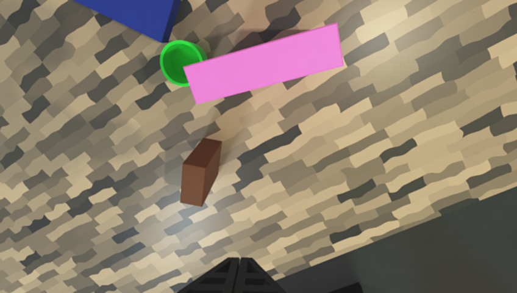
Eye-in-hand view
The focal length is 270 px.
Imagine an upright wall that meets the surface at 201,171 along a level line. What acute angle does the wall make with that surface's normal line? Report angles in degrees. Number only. 1
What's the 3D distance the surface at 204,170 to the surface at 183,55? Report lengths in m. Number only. 0.146
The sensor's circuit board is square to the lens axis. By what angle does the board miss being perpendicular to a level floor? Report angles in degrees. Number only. 68
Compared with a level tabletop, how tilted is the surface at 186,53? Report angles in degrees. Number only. 0
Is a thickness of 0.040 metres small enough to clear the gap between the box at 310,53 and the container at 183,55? No.
